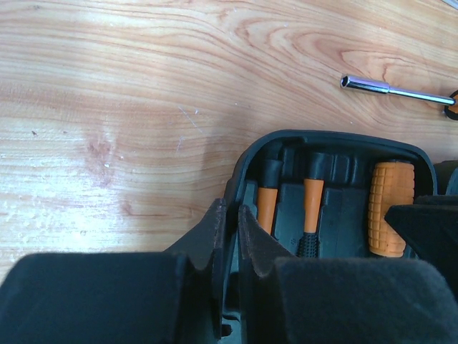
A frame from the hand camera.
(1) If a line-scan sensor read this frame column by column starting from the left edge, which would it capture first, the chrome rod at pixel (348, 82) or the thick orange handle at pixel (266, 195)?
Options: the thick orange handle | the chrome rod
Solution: the thick orange handle
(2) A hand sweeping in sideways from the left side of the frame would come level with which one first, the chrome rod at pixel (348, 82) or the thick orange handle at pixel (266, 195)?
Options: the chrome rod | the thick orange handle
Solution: the thick orange handle
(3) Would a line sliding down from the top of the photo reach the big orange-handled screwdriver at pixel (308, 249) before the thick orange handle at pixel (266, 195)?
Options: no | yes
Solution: no
